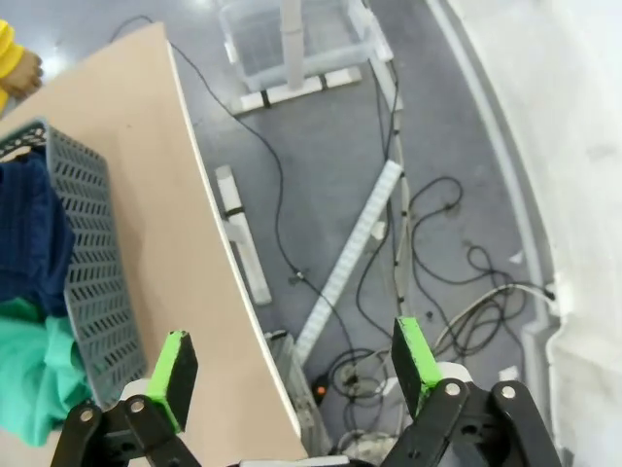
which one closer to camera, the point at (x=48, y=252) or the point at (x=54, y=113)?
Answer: the point at (x=48, y=252)
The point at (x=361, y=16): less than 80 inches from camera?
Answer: yes
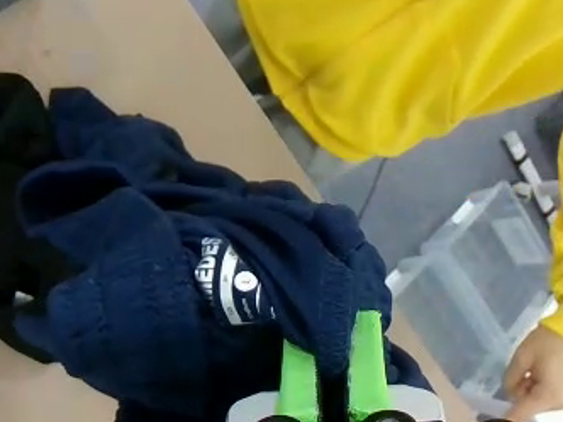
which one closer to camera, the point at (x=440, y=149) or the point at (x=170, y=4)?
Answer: the point at (x=170, y=4)
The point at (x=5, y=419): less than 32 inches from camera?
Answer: yes
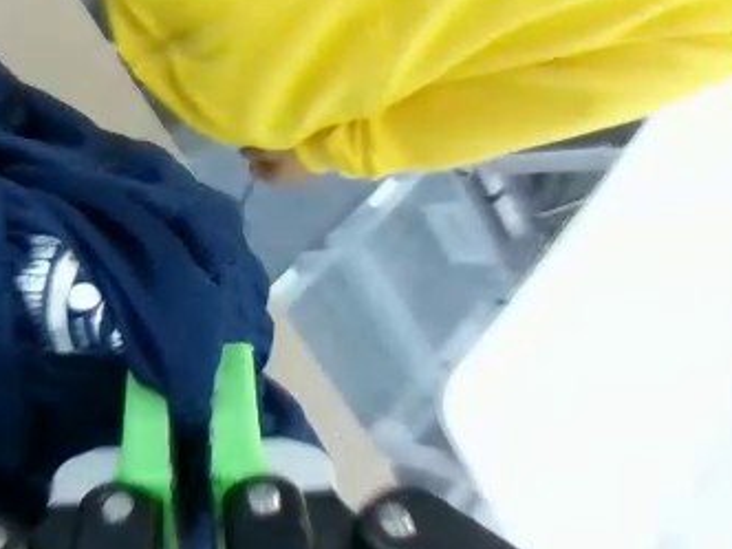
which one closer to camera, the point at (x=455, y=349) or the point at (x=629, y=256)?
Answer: the point at (x=629, y=256)
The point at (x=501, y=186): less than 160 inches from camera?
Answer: yes
